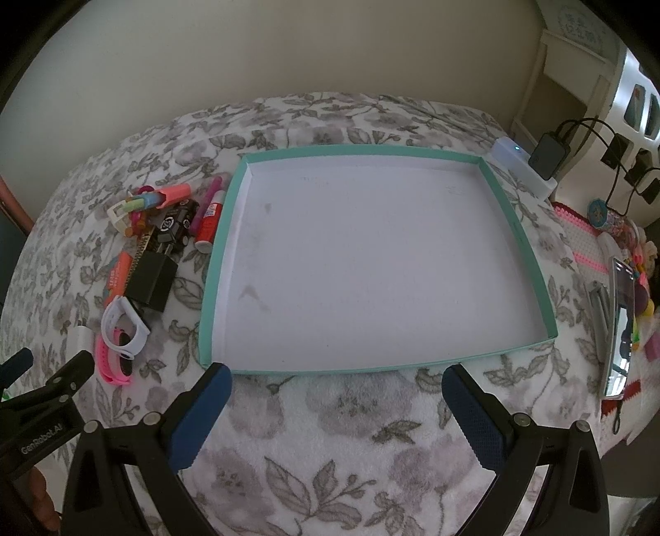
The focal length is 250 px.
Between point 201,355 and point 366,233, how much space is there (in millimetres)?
176

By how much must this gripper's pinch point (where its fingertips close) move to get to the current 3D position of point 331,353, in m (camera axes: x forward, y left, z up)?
(0.060, 0.004, -0.012)

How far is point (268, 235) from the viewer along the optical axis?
9.26 inches

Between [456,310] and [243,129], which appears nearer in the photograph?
[456,310]

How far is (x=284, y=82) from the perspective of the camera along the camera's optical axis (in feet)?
1.283

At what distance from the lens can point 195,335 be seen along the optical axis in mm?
198

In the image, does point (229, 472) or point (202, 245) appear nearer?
point (229, 472)

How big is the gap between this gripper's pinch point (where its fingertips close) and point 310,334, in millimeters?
69

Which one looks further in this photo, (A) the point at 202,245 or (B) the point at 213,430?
(A) the point at 202,245

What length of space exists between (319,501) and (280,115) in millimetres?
504

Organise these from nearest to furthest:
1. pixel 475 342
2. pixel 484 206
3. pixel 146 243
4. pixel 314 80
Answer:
pixel 475 342
pixel 146 243
pixel 484 206
pixel 314 80

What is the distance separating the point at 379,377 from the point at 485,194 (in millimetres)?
250

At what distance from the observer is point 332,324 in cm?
19.8

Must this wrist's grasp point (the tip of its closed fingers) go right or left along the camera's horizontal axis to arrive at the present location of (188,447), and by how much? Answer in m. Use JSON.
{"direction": "left", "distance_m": 0.050}

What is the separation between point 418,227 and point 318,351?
0.151 metres

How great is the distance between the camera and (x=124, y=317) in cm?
20.5

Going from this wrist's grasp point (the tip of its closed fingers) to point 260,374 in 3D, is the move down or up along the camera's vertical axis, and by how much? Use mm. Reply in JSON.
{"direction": "down", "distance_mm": 25}

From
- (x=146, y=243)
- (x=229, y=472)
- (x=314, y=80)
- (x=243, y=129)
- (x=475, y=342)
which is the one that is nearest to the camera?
(x=229, y=472)

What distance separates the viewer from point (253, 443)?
16.1 cm

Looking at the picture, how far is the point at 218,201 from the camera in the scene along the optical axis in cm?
24.2

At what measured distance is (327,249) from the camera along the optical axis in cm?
22.6

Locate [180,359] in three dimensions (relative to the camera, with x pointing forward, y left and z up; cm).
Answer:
(18.8, 13.6, -6.1)

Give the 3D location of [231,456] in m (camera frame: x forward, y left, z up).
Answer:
(0.155, 0.080, -0.129)

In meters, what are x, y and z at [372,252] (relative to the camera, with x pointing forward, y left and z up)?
(0.224, -0.034, 0.034)

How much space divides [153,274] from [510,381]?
1.096ft

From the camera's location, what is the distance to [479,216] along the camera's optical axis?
0.798ft
